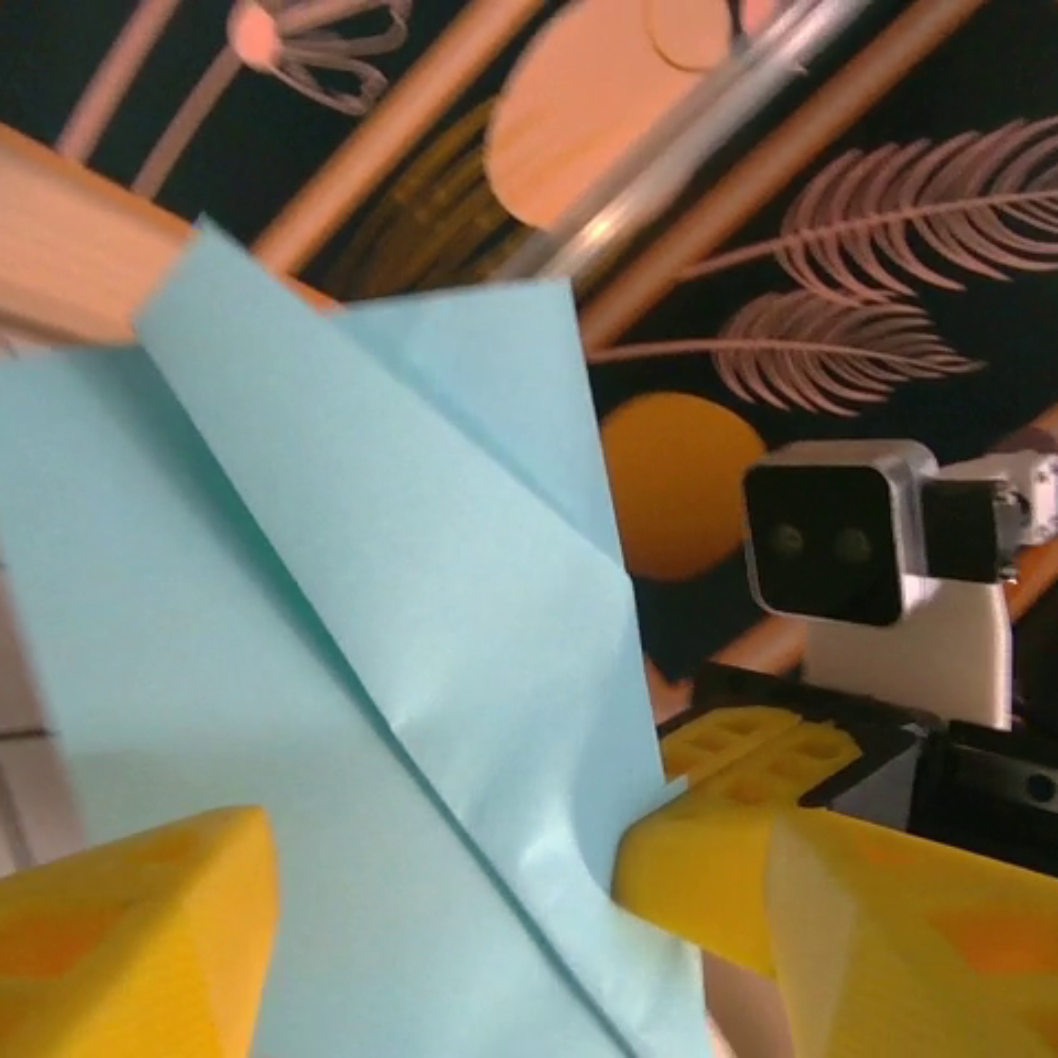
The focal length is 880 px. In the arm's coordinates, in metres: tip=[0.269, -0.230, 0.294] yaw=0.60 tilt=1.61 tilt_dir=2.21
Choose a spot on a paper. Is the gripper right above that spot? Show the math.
Paper: pixel (333, 642)
Going straight down, the gripper lands: below the image
Offset right in the image ≈ -0.020 m
Offset up in the image ≈ 0.044 m
Image right, in the arm's axes = (cos(yaw), sin(yaw)) = (cos(0.60), sin(0.60)) = (0.825, 0.565)
Image up, in the arm's axes = (-sin(yaw), cos(yaw)) = (-0.565, 0.825)
Move = offset right × image right + offset up × image up = -0.020 × (0.825, 0.565) + 0.044 × (-0.565, 0.825) = (-0.041, 0.025) m
New position = tip + move = (0.269, -0.230) + (-0.041, 0.025) = (0.228, -0.205) m
Distance to move = √((-0.041)² + 0.025²) = 0.048 m
Lined up (within 0.02 m)? 0.048 ≥ 0.02, so no
